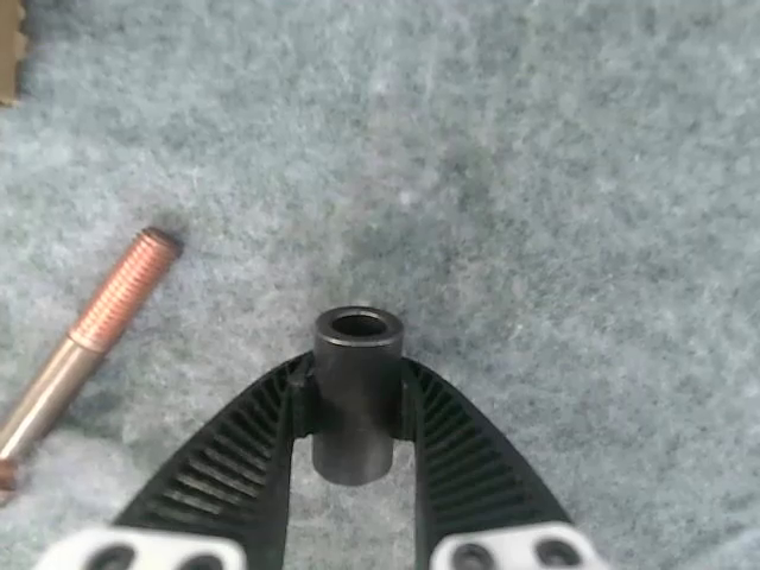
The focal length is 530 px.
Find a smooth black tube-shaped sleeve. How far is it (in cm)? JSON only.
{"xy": [358, 339], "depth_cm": 10.5}
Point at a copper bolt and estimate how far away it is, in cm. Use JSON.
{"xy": [140, 267], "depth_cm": 12.0}
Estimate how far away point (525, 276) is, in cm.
12.7
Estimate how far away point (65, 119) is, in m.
0.12
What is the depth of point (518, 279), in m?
0.13
